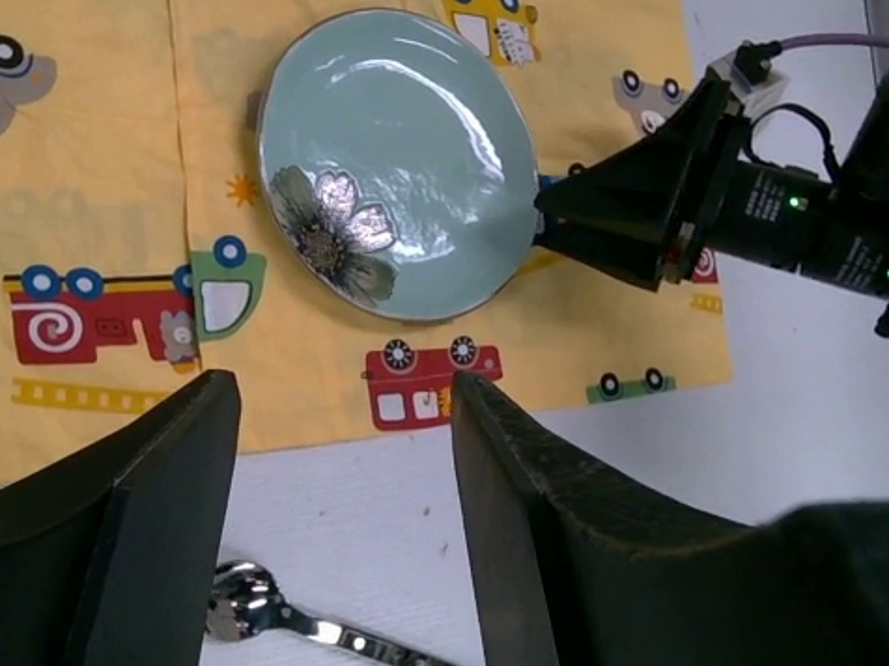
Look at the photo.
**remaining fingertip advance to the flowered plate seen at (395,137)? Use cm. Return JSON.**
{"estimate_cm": 29.1}

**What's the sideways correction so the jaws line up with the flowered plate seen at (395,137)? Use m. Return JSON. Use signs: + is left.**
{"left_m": -0.023}

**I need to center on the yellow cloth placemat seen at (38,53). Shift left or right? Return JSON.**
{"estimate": "left"}

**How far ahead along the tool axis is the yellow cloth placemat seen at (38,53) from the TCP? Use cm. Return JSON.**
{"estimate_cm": 25.7}

